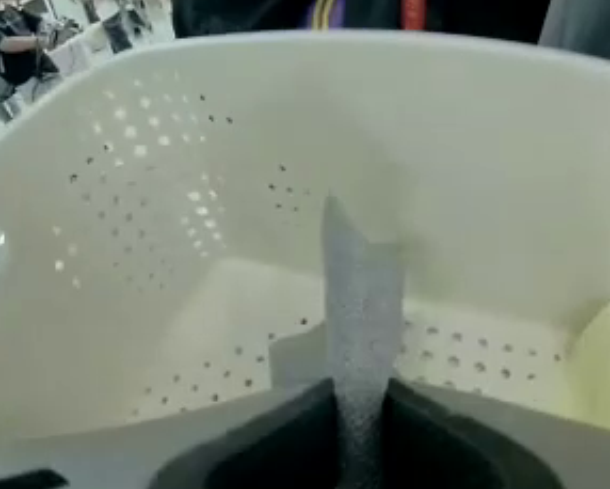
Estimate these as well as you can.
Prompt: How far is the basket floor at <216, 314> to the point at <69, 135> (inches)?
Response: 4.8 in

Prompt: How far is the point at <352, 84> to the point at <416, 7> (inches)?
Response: 12.6 in

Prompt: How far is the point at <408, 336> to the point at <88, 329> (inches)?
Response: 6.4 in

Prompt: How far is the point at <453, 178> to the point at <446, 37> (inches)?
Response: 1.8 in

